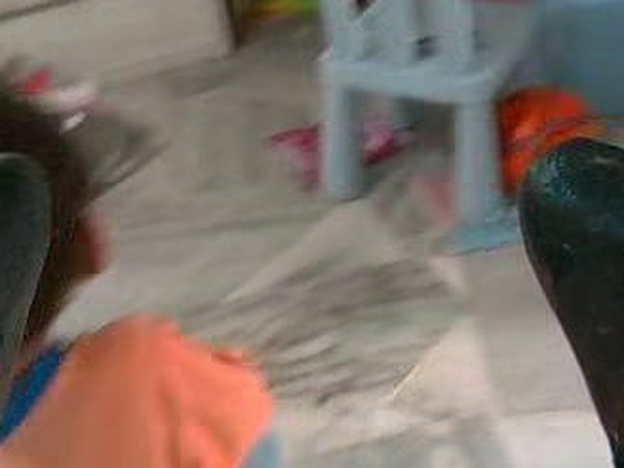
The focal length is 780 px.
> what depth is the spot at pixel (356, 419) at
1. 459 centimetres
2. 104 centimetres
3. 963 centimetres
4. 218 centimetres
2. 104 centimetres
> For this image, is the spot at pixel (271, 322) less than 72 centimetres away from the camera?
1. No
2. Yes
1. No
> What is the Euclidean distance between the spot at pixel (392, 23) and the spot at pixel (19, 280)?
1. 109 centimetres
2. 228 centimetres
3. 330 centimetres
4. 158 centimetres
1. 109 centimetres
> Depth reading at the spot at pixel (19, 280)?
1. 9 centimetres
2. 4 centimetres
1. 9 centimetres
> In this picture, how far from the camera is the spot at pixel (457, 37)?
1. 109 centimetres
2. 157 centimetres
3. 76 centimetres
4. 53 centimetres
1. 109 centimetres
